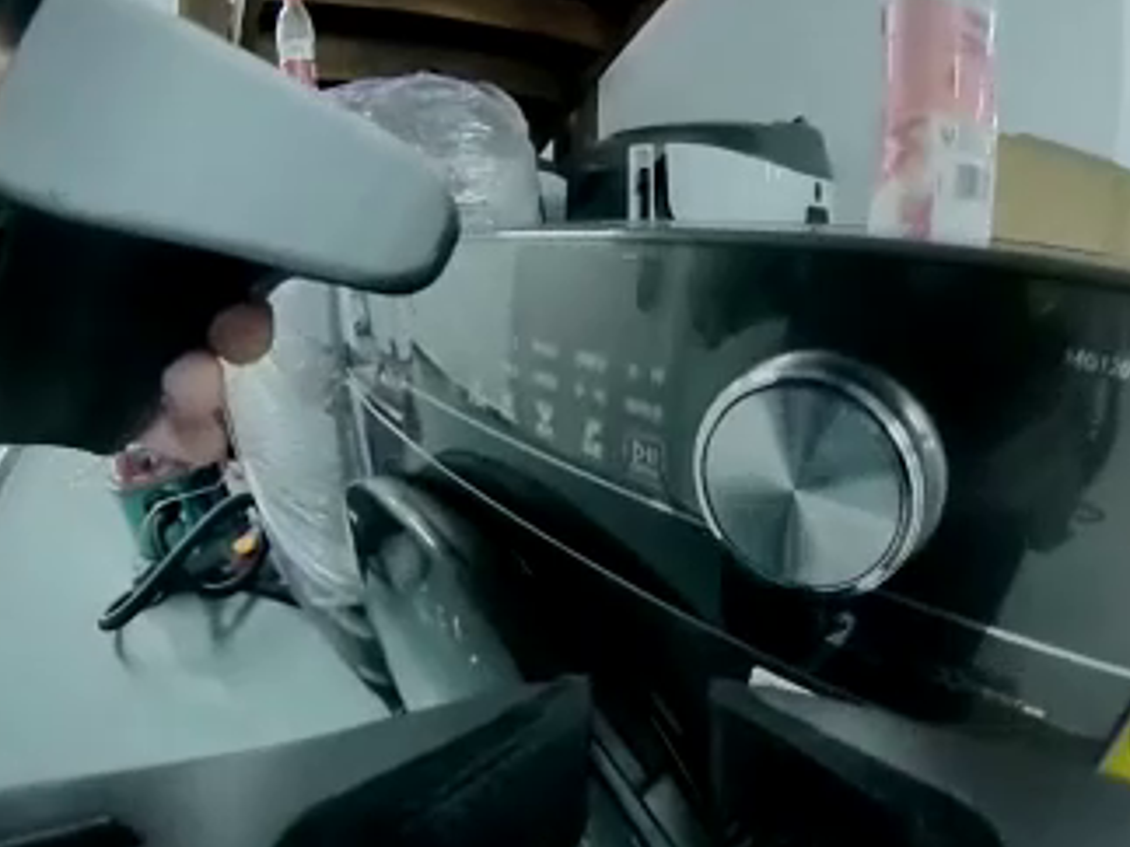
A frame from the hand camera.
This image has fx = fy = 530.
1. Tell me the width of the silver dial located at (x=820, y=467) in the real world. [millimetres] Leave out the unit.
63
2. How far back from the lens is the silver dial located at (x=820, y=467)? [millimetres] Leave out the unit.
127
